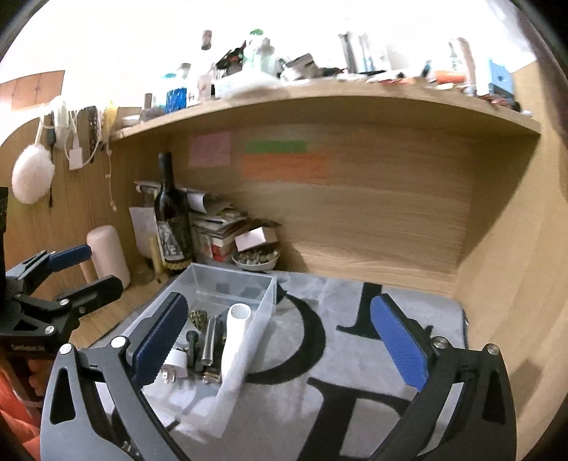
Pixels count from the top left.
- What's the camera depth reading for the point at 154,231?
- I'd say 49.5cm.
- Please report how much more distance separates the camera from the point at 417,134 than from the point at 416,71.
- My estimate is 17.4cm.
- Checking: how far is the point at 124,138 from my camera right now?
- Maybe 36.9cm.
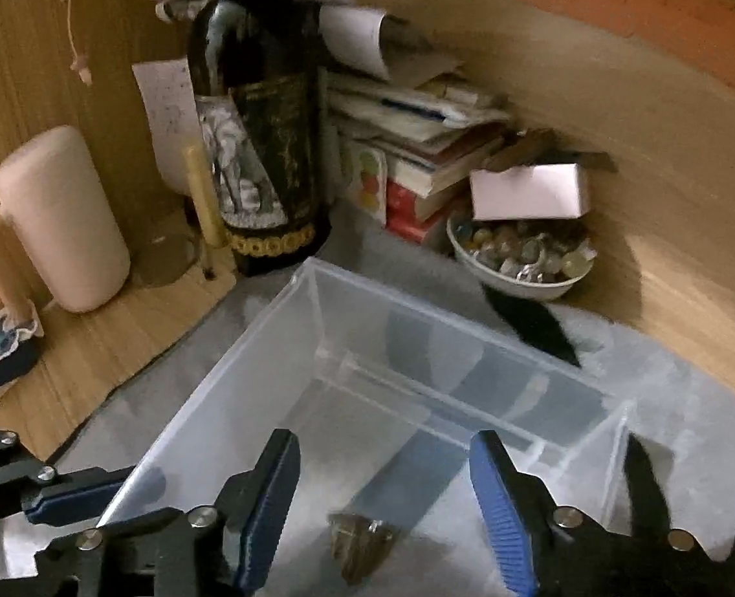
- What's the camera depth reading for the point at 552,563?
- I'd say 5.5cm.
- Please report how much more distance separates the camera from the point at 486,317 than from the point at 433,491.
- My estimate is 6.5cm.
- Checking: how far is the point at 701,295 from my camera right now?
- Maybe 23.4cm.
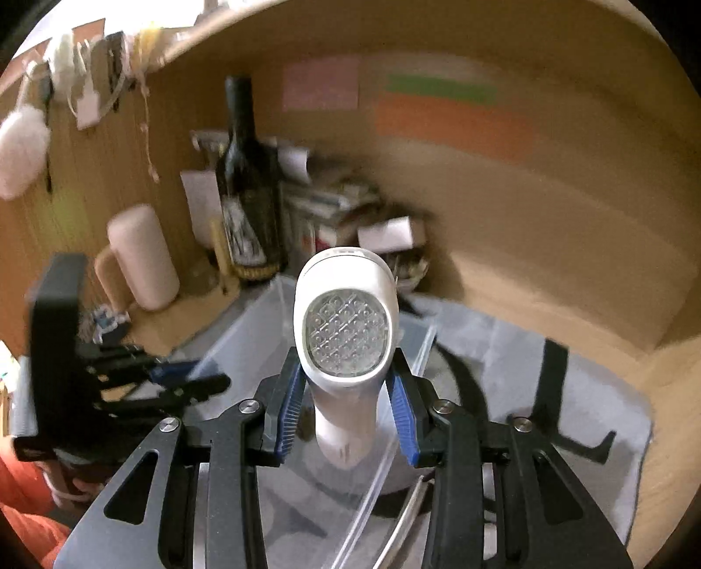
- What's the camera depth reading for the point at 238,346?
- I'd say 23.0cm.
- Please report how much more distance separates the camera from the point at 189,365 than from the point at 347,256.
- My estimate is 8.2cm.
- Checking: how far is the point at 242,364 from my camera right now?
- Maybe 24.0cm.
